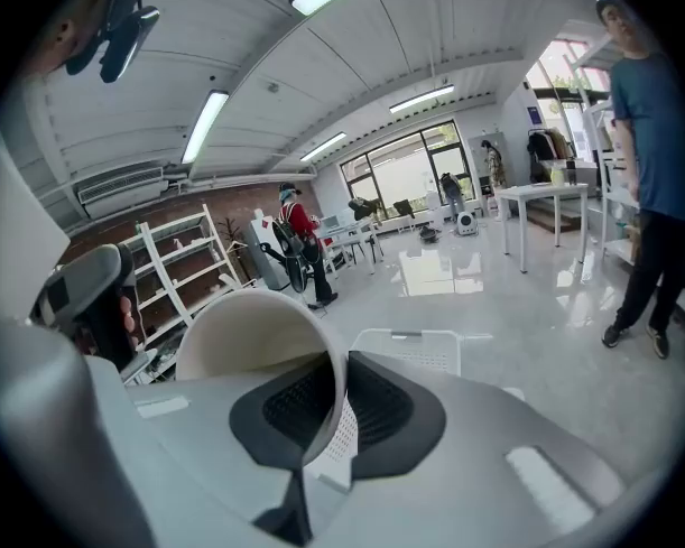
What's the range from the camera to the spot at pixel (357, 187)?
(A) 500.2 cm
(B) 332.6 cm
(A)
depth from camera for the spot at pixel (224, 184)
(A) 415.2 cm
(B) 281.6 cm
(B)
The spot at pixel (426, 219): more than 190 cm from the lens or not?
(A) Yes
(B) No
(A)
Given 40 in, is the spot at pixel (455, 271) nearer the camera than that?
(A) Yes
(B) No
(B)
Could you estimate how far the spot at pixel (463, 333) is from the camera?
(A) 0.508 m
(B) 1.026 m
(B)
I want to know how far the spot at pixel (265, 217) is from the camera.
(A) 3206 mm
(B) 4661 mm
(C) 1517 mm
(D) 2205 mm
(A)
